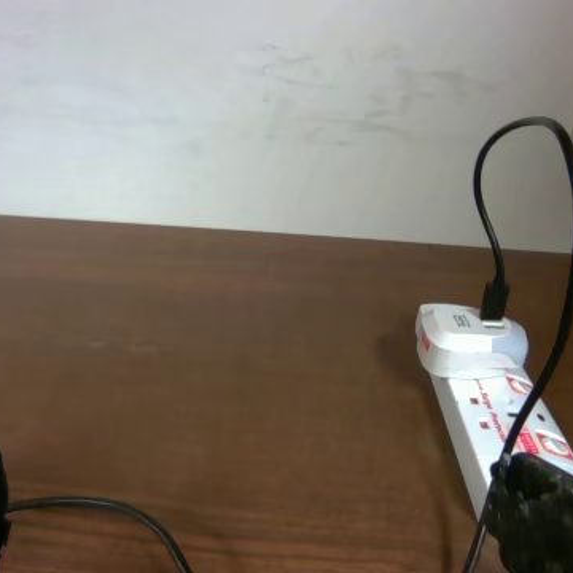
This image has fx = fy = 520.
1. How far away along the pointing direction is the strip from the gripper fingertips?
20.7 cm
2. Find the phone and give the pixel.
phone not visible
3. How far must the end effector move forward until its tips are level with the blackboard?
can't see any blackboard
